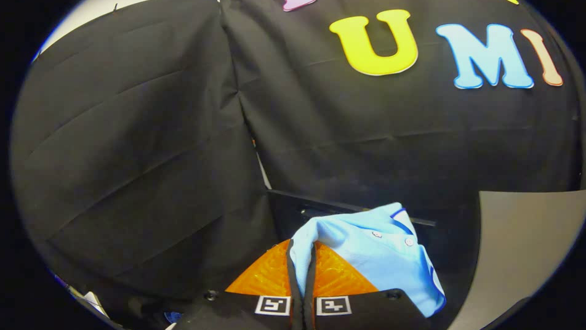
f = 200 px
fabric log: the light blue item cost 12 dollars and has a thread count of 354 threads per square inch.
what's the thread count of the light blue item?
it's 354 threads per square inch.
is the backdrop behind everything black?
yes, the backdrop is black.
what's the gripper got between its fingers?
a light blue cloth
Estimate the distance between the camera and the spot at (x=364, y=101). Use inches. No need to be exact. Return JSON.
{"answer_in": 29}
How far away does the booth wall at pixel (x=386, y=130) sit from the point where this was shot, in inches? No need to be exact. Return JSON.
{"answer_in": 29}
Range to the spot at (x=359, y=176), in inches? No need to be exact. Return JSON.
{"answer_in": 33}
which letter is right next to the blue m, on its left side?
u
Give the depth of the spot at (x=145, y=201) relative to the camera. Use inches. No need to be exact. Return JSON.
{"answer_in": 24}
